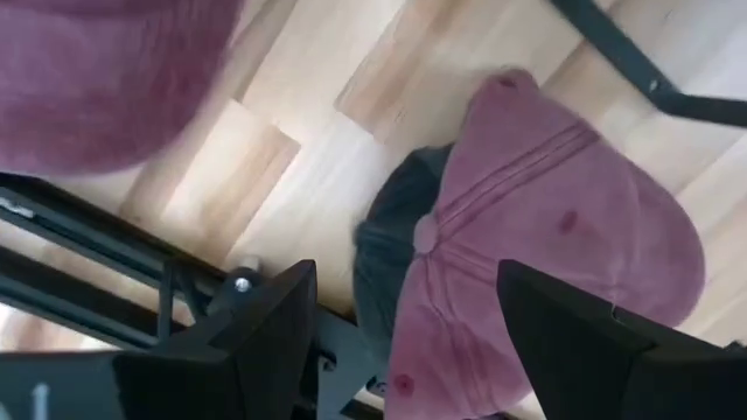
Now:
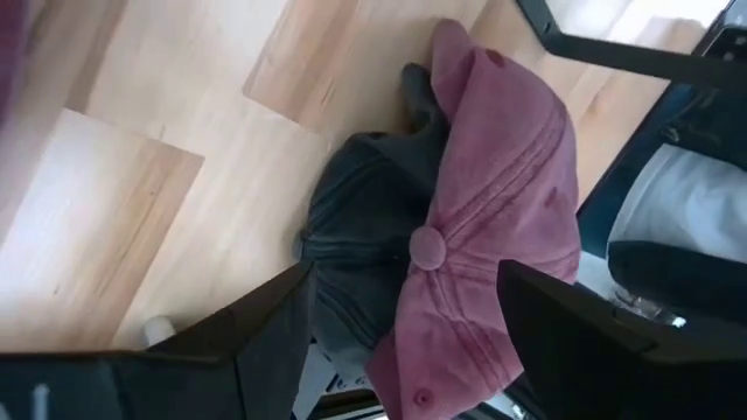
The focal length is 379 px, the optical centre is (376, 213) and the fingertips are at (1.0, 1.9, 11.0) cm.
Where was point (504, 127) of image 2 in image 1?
[503, 135]
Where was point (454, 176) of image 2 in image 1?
[454, 172]
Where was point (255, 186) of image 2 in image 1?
[334, 175]
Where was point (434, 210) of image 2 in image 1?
[437, 201]
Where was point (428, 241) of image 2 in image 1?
[426, 227]
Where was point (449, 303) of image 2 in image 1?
[440, 295]
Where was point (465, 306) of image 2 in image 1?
[452, 298]
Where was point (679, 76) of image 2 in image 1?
out of view
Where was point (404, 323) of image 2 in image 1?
[402, 312]
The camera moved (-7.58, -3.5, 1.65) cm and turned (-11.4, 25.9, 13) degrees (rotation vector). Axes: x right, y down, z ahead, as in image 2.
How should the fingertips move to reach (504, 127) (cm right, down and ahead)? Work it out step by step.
Same point in image 1: (503, 135)
Lens distortion: small
Corrected for the turn = (503, 135) rotated by (11.4, -25.9, -13) degrees = (300, 47)
Disparity in x = 300 - 504 = -204 px
Pixels from centre = 300 - 376 = -76 px
Depth = (focal length * move right - pixels from centre * move ahead) / disparity = (379 * (-7.58) - (-76) * 1.65) / (-204) = (-2872.82 - (-125.4)) / (-204) = -2747.42 / (-204) = 13.5 cm
Right of the camera = (x - centre x) * depth / focal length = (504 - 376) * 13.5 / 379 = 4.6 cm
Down from the camera = (y - centre y) * depth / focal length = (127 - 213) * 13.5 / 379 = -3.1 cm
Offset = (right, down, depth) - fingertips = (4.6, -3.1, 13.5) - (1.0, 1.9, 11.0) = (3.6, -5.0, 2.5) cm
Would the fingertips close on that exact spot? no
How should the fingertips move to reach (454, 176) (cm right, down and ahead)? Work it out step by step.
Same point in image 1: (454, 172)
Lens distortion: small
Corrected for the turn = (454, 172) rotated by (11.4, -25.9, -13) degrees = (259, 93)
Disparity in x = 259 - 454 = -195 px
Pixels from centre = 259 - 376 = -117 px
Depth = (focal length * move right - pixels from centre * move ahead) / disparity = (379 * (-7.58) - (-117) * 1.65) / (-195) = (-2872.82 - (-193.05)) / (-195) = -2679.77 / (-195) = 13.7 cm
Right of the camera = (x - centre x) * depth / focal length = (454 - 376) * 13.7 / 379 = 2.8 cm
Down from the camera = (y - centre y) * depth / focal length = (176 - 213) * 13.7 / 379 = -1.3 cm
Offset = (right, down, depth) - fingertips = (2.8, -1.3, 13.7) - (1.0, 1.9, 11.0) = (1.8, -3.2, 2.7) cm
Would the fingertips close on that exact spot? no
